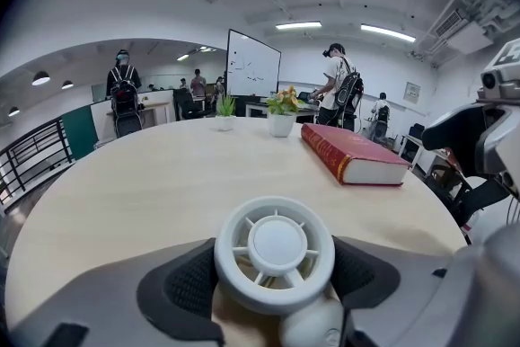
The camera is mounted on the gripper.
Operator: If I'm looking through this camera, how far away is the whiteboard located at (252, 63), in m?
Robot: 1.741 meters
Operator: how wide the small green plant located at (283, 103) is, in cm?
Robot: 8.6 centimeters
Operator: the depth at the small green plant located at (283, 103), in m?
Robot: 0.372 meters
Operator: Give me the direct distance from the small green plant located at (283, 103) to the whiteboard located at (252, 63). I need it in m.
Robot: 2.024 meters
